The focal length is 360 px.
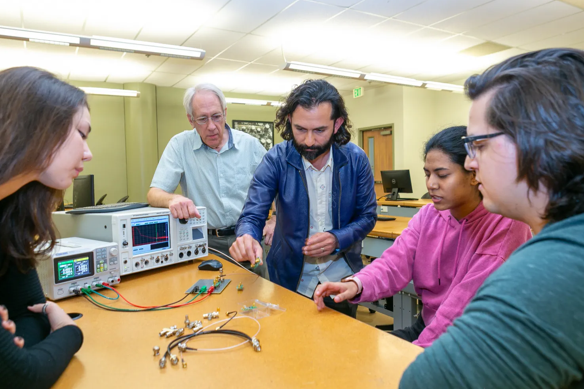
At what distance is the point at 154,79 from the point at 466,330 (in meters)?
7.58

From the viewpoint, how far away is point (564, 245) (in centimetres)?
50

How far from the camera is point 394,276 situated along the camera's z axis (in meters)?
1.48

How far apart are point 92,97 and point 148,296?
699 cm

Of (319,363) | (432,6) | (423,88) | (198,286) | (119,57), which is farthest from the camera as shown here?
(423,88)

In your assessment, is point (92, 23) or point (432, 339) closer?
point (432, 339)

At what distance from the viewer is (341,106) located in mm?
1849

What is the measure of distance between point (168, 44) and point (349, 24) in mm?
2237

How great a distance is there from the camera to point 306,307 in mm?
1279

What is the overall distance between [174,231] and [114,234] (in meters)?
0.28

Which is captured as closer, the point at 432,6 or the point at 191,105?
the point at 191,105

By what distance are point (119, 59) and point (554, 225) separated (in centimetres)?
634

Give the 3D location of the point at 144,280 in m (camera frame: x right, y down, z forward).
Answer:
(-0.67, 0.39, 1.65)

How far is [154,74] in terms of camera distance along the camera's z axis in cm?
672

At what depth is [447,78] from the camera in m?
7.27

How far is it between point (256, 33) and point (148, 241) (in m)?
3.87

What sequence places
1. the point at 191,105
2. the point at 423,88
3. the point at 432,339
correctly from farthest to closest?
the point at 423,88 > the point at 191,105 > the point at 432,339

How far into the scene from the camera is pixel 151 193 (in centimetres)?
207

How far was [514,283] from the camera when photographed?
1.63ft

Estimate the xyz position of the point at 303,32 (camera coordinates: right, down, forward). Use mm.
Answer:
(157, -2134, 4789)

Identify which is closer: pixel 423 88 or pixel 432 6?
pixel 432 6

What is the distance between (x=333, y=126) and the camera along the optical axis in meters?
1.85

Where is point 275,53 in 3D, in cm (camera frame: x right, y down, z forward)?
(-26, -219, 562)
